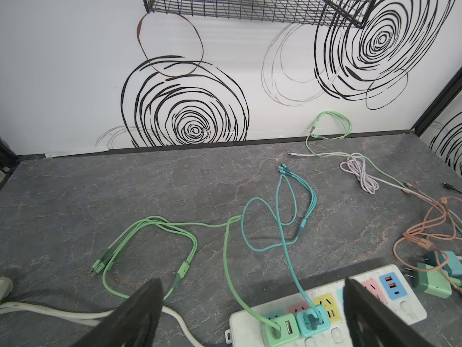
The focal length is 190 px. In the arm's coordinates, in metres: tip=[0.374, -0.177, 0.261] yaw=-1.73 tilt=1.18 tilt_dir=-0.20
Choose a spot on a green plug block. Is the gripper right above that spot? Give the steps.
Green plug block: at (275, 335)
Spot straight below the gripper: (235, 332)
Offset right in the image ≈ 0.046 m
Offset up in the image ≈ -0.006 m
Image right, in the arm's axes = (cos(yaw), sin(yaw)) = (cos(-1.73), sin(-1.73)) = (-0.159, -0.987)
Image up, in the arm's axes = (-sin(yaw), cos(yaw)) = (0.987, -0.159)
Move = offset right × image right + offset up × image up = 0.046 × (-0.159, -0.987) + (-0.006) × (0.987, -0.159) = (-0.013, -0.044) m
Goal = tip + move = (0.374, -0.177) + (-0.013, -0.044) = (0.361, -0.221) m
Length of the move = √((-0.013)² + (-0.044)²) = 0.046 m
Lined up (within 0.02 m)? 0.046 ≥ 0.02, so no
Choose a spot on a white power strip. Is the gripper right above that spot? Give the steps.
White power strip: at (398, 297)
Spot straight below the gripper: (235, 332)
Offset right in the image ≈ 0.262 m
Offset up in the image ≈ 0.042 m
Image right, in the arm's axes = (cos(yaw), sin(yaw)) = (cos(-1.73), sin(-1.73)) = (-0.159, -0.987)
Image up, in the arm's axes = (-sin(yaw), cos(yaw)) = (0.987, -0.159)
Move = offset right × image right + offset up × image up = 0.262 × (-0.159, -0.987) + 0.042 × (0.987, -0.159) = (0.000, -0.265) m
Goal = tip + move = (0.374, -0.177) + (0.000, -0.265) = (0.374, -0.442) m
Length of the move = √(0.000² + (-0.265)²) = 0.265 m
Lined up (within 0.02 m)? 0.265 ≥ 0.02, so no
